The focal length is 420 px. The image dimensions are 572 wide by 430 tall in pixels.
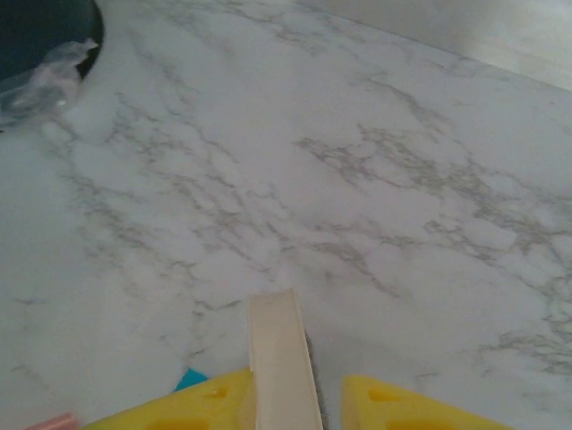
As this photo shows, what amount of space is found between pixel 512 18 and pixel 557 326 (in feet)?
0.84

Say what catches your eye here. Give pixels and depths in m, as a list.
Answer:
- pale wooden handle (281,356): 0.152 m

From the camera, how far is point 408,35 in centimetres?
40.3

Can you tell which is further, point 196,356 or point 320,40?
point 320,40

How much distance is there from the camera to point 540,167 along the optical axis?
12.97 inches

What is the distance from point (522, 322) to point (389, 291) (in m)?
0.09

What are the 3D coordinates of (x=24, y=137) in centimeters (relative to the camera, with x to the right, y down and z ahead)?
(-19.7, -5.8, 31.8)

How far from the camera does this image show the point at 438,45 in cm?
39.9

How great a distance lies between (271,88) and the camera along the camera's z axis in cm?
35.9

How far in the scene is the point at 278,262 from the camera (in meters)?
0.28

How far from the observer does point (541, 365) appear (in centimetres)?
24.7

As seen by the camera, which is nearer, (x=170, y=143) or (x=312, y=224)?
(x=312, y=224)

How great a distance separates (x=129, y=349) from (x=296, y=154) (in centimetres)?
17.9

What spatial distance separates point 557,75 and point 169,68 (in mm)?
348

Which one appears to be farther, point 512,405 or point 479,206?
point 479,206

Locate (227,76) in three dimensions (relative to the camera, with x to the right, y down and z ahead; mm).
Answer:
(-50, -119, 364)

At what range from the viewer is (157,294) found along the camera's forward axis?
0.26m

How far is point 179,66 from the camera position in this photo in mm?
368
